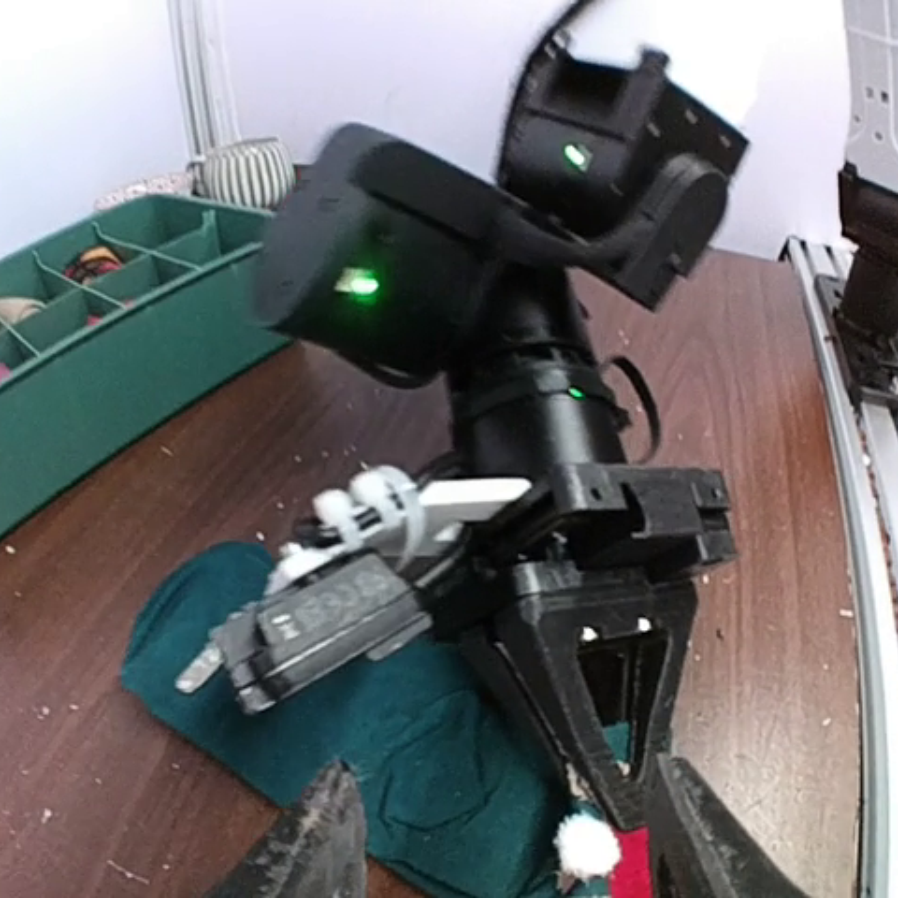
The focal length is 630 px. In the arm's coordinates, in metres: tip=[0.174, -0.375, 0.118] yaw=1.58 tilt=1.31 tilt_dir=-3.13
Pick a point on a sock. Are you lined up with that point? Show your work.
Sock: pixel (350, 728)
Where the gripper would land if lowered straight down: below the image
Offset right in the image ~ -0.055 m
Offset up in the image ~ 0.060 m
Image right, in the arm's axes = (cos(yaw), sin(yaw)) = (cos(1.58), sin(1.58)) = (-0.009, 1.000)
Image up, in the arm's axes = (-sin(yaw), cos(yaw)) = (-1.000, -0.009)
Move = offset right * image right + offset up * image up = -0.055 * (-0.009, 1.000) + 0.060 * (-1.000, -0.009) = (-0.060, -0.056) m
Goal = tip + move = (0.174, -0.375) + (-0.060, -0.056) = (0.114, -0.431) m
Length of the move = sqrt((-0.060)**2 + (-0.056)**2) = 0.082 m
Lined up (within 0.02 m)? 0.082 >= 0.02, so no
